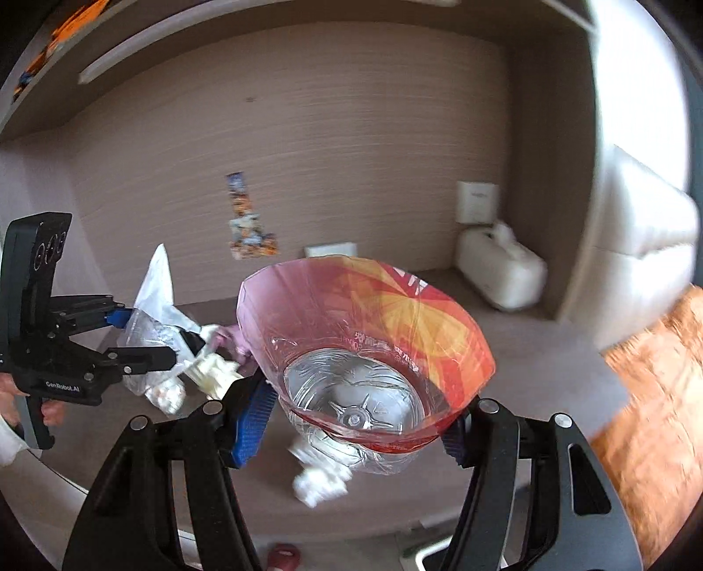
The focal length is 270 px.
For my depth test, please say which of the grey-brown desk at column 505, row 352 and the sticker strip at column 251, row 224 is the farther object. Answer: sticker strip
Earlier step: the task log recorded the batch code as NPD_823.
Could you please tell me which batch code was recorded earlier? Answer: It was NPD_823.
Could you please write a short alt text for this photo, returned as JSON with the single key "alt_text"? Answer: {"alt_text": "Wrist-camera view of a black gripper with a colourful plastic item between its jaws, and another black gripper at the left."}
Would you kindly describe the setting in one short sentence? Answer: It is an indoor space with a grey-brown desk against a wood-grain panel.
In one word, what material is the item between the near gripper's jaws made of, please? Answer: Plastic
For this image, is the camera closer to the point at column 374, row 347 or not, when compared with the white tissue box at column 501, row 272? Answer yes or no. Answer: yes
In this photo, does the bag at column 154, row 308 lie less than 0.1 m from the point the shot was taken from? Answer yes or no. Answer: no
